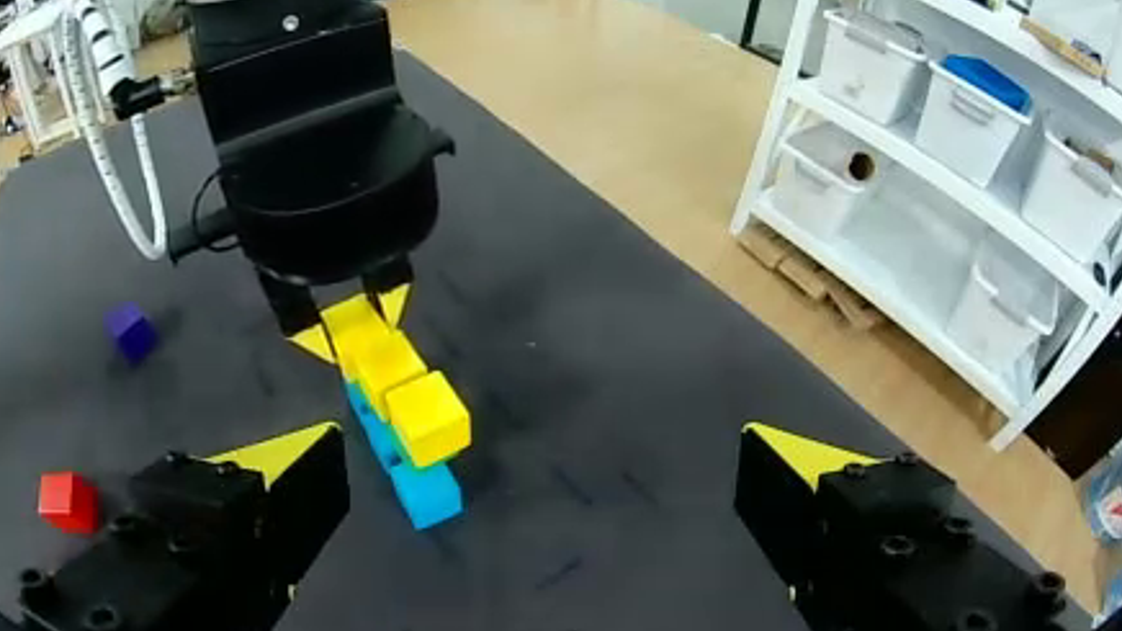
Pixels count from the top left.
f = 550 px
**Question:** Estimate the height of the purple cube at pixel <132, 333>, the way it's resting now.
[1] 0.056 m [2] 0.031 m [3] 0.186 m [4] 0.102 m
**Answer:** 2

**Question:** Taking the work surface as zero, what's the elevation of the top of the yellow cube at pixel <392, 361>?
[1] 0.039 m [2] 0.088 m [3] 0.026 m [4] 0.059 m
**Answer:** 2

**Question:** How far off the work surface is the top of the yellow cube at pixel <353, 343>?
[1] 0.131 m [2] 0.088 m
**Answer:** 2

